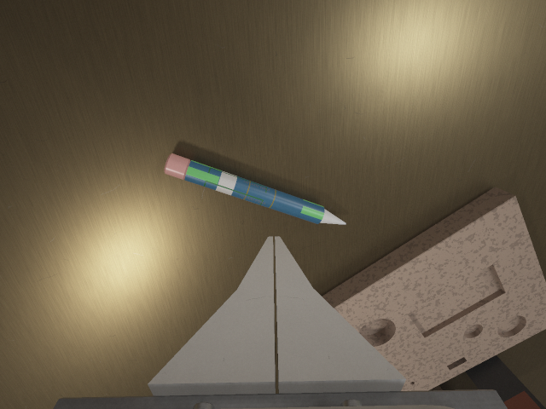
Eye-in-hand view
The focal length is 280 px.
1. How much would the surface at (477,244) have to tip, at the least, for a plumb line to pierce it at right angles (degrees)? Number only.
0
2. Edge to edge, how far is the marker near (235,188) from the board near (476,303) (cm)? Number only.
5.3
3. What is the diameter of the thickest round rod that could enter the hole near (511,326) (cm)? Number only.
2.7
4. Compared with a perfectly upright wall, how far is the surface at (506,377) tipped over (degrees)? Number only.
0
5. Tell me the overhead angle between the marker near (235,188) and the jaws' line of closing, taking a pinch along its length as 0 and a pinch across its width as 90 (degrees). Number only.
24
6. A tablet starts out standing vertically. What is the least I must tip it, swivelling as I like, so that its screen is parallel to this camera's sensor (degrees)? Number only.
65
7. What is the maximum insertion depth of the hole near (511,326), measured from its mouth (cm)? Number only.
0.5
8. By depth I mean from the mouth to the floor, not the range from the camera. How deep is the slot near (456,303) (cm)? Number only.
0.5
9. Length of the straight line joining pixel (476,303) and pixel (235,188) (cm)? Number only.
23.5
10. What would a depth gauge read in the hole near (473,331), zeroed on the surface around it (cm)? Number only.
0.5
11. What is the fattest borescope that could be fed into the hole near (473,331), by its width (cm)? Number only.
1.8
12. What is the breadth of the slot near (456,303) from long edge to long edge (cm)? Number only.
3.9
